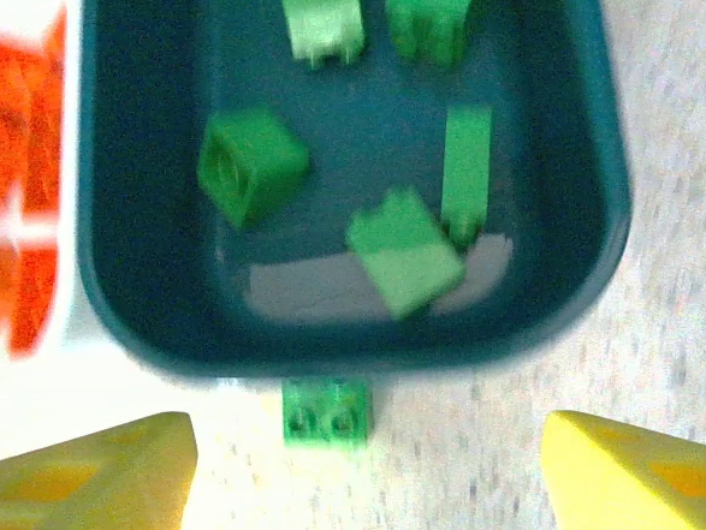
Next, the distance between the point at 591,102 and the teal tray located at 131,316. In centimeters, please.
Best guess: 14.9 cm.
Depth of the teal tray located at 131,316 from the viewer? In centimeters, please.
It's roughly 14.7 cm from the lens.
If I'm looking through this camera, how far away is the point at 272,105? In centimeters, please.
The camera is 21.3 cm from the point at 272,105.
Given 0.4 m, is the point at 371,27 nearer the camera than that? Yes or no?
yes
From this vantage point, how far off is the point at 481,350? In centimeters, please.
It's about 12.1 cm away.
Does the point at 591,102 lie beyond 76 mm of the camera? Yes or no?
yes
